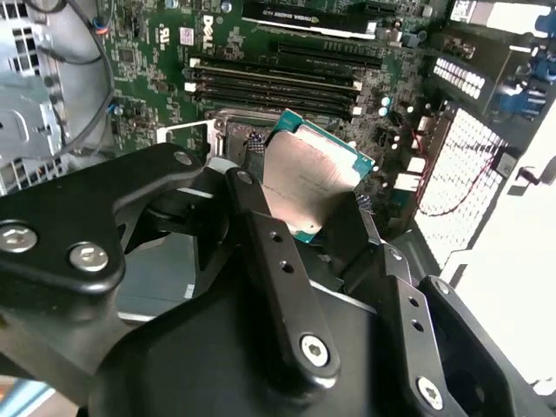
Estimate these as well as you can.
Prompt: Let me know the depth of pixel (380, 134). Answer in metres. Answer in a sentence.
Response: The distance from the camera to pixel (380, 134) is 0.331 meters.

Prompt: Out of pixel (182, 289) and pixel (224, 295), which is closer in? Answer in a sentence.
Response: In the depth comparison of pixel (182, 289) and pixel (224, 295), the closer one is pixel (224, 295).

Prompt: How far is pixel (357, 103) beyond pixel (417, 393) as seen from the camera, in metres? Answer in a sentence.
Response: The depth gap between pixel (417, 393) and the farther pixel (357, 103) is 0.238 meters.

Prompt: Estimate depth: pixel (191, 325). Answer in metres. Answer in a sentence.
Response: Pixel (191, 325) is at a depth of 0.063 meters.

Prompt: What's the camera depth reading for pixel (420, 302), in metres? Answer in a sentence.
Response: The camera's distance to pixel (420, 302) comes out to 0.094 meters.

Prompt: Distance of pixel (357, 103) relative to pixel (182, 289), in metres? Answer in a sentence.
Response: Pixel (182, 289) and pixel (357, 103) sit about 0.224 meters from each other.

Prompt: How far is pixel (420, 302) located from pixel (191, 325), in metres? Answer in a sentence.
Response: The actual distance between pixel (420, 302) and pixel (191, 325) is close to 0.063 meters.

